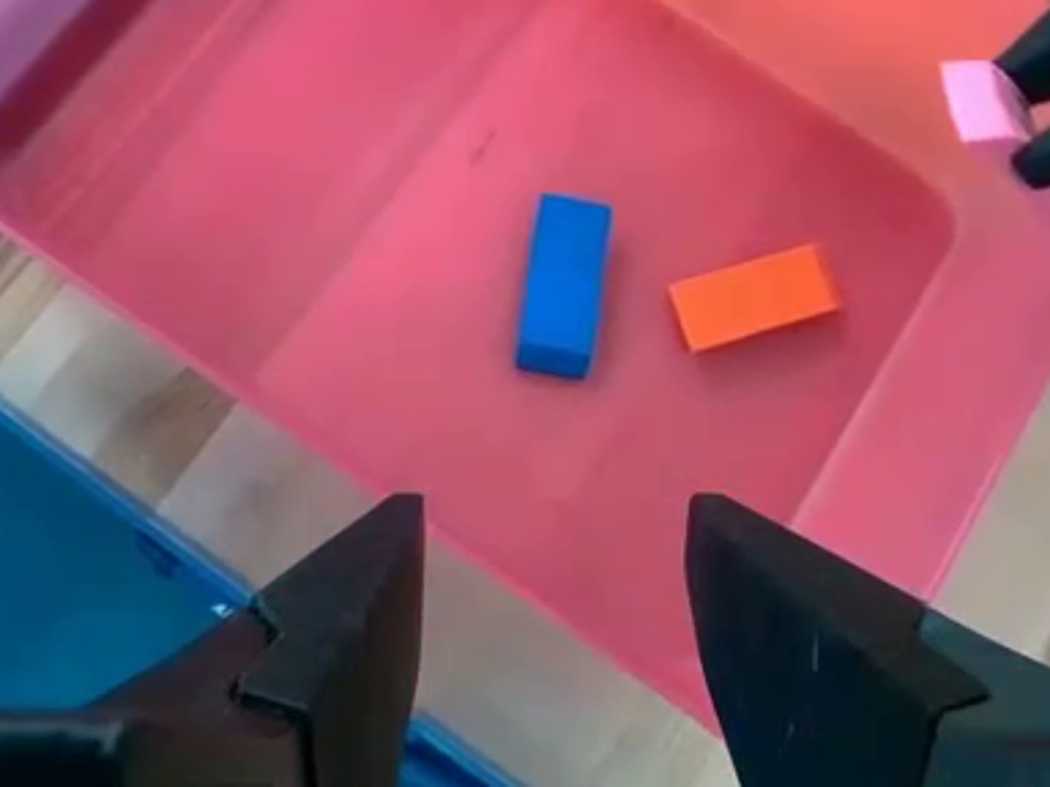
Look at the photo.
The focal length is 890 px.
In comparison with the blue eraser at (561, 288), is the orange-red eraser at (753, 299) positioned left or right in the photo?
right

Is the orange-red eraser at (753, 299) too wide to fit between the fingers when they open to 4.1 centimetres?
No.

